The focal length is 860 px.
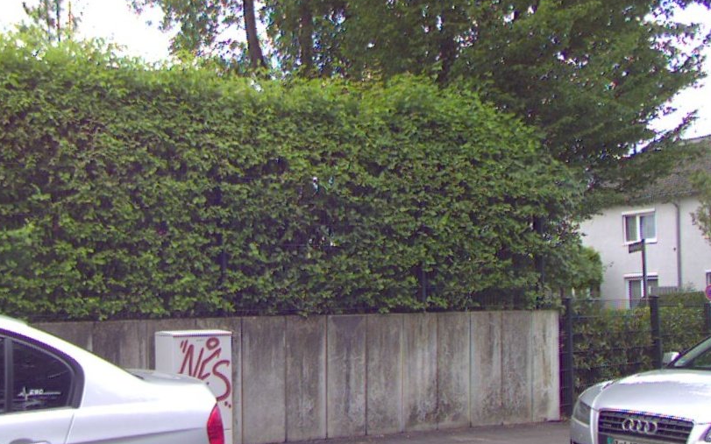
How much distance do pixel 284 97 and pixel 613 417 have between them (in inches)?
165

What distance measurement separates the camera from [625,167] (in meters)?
14.3

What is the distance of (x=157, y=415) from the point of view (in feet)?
12.5

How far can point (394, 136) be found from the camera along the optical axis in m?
9.69

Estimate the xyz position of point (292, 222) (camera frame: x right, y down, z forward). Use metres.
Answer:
(-0.63, 0.00, 8.48)

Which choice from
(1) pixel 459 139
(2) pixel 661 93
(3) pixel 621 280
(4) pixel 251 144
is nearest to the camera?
(4) pixel 251 144

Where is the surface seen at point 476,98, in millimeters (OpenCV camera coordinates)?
(1413, -1438, 11257)

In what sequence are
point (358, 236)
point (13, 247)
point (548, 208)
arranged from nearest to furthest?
point (13, 247) < point (358, 236) < point (548, 208)

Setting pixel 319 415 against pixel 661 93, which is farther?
pixel 661 93

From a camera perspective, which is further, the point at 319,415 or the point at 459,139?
the point at 459,139

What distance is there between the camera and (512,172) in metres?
10.6

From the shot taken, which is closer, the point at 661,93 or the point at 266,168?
the point at 266,168

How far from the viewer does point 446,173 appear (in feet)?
32.9

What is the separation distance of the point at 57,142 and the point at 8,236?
0.88 metres

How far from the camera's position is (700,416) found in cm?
658

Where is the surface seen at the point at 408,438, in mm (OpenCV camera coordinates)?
(509, 2045, 8628)

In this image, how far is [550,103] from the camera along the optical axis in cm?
1223

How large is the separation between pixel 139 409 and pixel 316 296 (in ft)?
16.0

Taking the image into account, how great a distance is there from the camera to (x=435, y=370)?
9.58m

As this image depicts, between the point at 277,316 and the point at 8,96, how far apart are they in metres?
3.17

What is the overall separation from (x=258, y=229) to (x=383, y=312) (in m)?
1.64

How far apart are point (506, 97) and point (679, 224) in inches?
1257

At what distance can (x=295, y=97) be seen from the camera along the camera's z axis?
898 cm
